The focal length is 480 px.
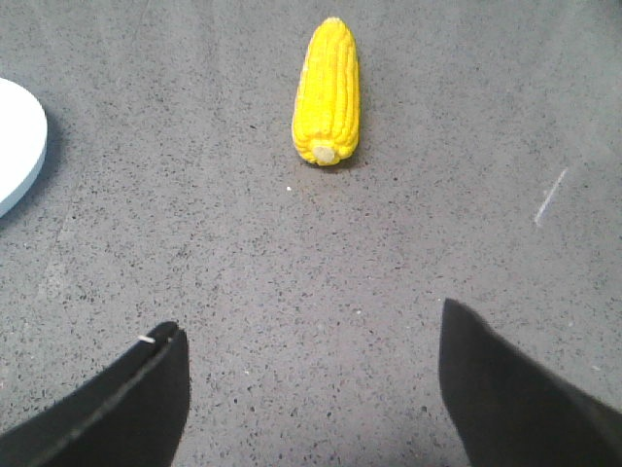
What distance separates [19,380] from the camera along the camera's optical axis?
27.0 centimetres

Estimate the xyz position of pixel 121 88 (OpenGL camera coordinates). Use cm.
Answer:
(-16.3, 11.8, -42.4)

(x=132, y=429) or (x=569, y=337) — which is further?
(x=569, y=337)

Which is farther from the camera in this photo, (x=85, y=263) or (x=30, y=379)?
(x=85, y=263)

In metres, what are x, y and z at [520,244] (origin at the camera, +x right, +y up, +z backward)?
(0.149, -0.016, -0.337)

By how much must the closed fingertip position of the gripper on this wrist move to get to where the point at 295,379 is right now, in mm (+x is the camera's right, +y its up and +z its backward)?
(-10, -59, -159)

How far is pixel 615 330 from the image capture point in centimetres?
30.0

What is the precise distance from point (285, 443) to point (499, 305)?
0.518ft

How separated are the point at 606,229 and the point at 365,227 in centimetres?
17.4

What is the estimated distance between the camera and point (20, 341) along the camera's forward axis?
0.283 meters

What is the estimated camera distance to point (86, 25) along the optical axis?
1.575 feet

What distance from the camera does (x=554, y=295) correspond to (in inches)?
12.37

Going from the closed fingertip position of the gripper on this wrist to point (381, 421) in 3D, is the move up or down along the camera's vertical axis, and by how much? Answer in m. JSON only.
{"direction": "down", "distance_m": 0.077}

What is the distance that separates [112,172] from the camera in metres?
0.364

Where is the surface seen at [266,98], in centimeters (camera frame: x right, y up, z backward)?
(-3.6, 10.9, -42.4)

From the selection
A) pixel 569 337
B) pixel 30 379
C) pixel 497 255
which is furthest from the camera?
pixel 497 255

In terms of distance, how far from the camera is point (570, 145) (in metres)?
0.400

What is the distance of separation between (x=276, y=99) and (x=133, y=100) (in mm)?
123

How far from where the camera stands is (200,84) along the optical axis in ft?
1.419

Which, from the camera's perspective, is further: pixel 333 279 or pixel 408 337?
pixel 333 279

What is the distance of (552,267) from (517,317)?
5.1 centimetres

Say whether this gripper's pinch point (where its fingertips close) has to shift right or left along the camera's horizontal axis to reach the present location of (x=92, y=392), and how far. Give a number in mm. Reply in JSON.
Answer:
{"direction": "left", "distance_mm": 40}

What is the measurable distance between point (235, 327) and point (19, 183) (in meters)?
0.185

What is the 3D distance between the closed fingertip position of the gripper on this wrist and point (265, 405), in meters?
0.168

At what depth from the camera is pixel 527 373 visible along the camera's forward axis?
0.278ft

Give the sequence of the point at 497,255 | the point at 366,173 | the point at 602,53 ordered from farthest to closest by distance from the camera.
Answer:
the point at 602,53
the point at 366,173
the point at 497,255

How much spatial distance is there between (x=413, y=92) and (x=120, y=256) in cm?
28.5
